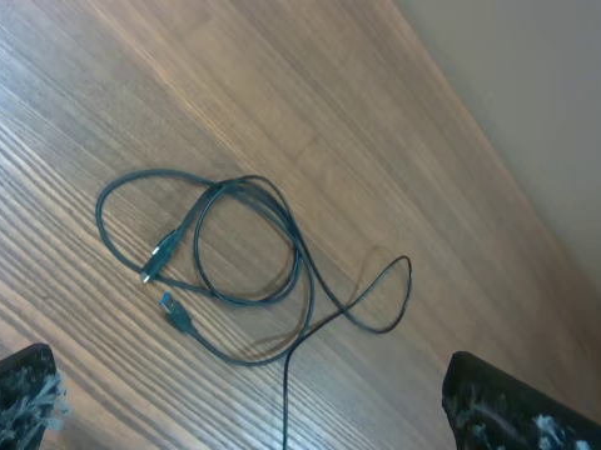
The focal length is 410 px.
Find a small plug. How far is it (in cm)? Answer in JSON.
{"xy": [175, 313], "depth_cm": 34.0}
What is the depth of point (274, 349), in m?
0.388
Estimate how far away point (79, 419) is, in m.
0.293
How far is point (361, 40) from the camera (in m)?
0.523
